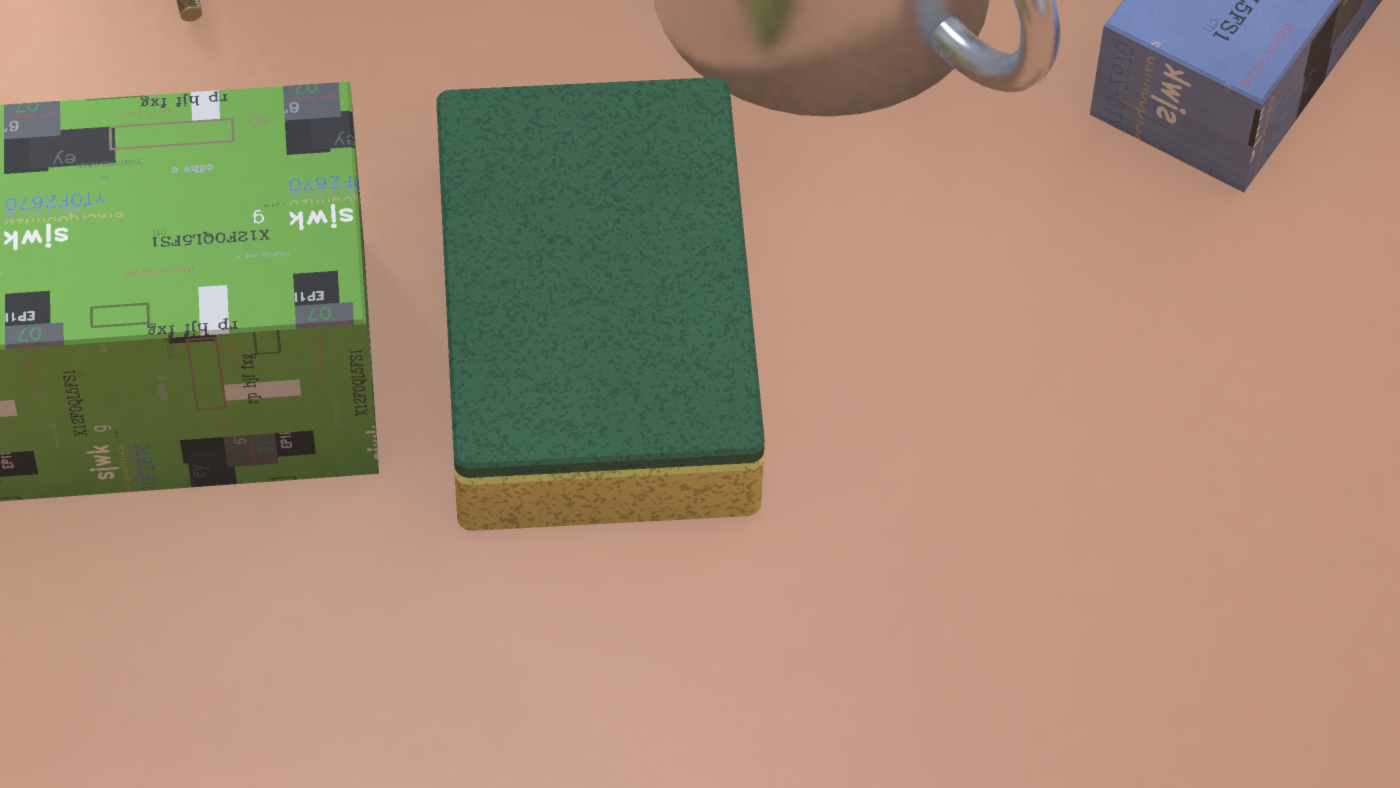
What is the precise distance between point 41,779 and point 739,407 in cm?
18.6

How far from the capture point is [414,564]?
992 mm

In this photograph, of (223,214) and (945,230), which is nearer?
(223,214)

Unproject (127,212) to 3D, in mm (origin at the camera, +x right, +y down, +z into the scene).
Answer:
(-135, -43, 967)

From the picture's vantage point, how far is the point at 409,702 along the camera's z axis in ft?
3.184

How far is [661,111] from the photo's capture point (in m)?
1.031

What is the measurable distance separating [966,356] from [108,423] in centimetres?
21.5

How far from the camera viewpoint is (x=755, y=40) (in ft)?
3.446

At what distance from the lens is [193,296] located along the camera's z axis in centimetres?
95.4

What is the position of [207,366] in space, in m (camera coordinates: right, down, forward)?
(-0.115, -0.006, 0.960)

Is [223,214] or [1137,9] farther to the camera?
[1137,9]

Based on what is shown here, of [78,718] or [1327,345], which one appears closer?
[78,718]

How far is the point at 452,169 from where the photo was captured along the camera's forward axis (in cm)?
102.0

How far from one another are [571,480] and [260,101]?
4.64 inches

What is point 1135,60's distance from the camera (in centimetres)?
104.4

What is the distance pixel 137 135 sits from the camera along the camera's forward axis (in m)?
0.980

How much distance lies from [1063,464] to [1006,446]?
1.5cm
